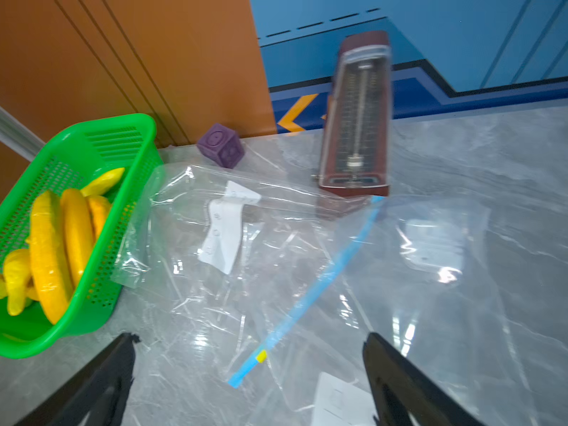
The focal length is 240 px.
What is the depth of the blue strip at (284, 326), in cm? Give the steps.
Real span ≈ 27.1 cm
Edges: (233, 387), (376, 218)
Span in the image = √((376 − 233)² + (387 − 218)²) = 221 px
Depth = focal length × real span ÷ span in the image = 240 × 27.1 ÷ 221 = 29.4 cm
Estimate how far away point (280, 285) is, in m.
0.32
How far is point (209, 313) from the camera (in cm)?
33.1
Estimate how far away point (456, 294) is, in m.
0.27
